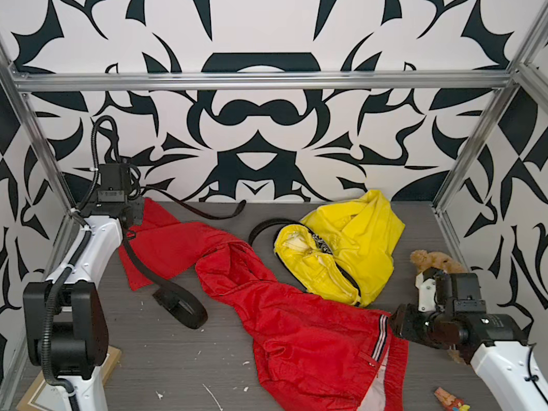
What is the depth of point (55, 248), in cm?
118.4
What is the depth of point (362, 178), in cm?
120.2
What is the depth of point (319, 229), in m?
1.071
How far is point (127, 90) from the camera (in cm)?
97.7
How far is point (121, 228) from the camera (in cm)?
69.2
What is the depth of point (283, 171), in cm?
117.5
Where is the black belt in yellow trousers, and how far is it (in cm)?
(256, 230), 113.2 cm
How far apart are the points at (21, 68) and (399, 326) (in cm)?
101.5
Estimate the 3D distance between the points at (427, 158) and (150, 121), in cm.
79.7
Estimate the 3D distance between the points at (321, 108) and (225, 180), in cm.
35.2
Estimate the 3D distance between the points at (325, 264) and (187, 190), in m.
0.486
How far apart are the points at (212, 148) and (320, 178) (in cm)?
34.4
